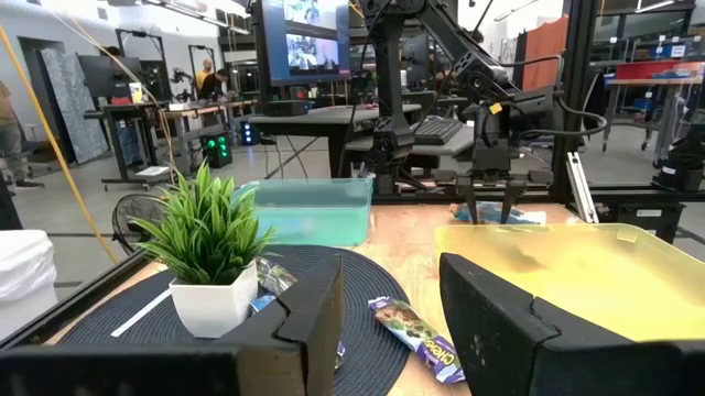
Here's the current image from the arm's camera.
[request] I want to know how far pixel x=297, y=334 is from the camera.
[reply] Approximately 62 millimeters
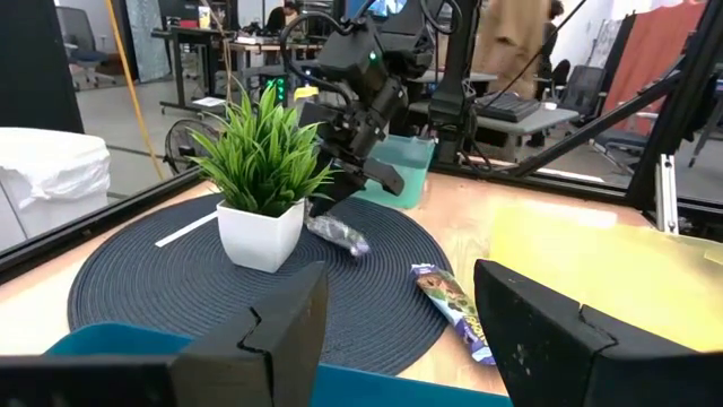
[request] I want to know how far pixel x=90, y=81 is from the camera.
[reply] Approximately 4392 millimeters
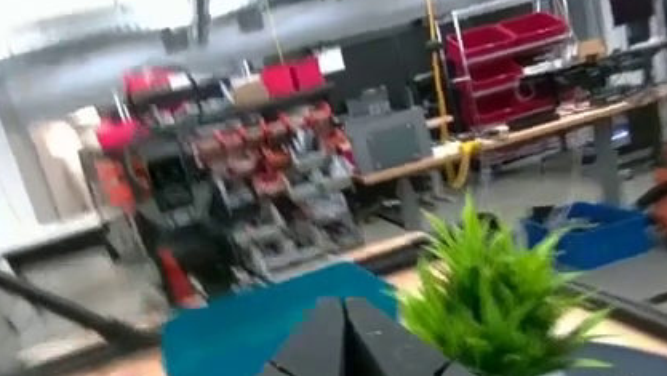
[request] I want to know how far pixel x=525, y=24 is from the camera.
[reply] Approximately 3788 millimeters
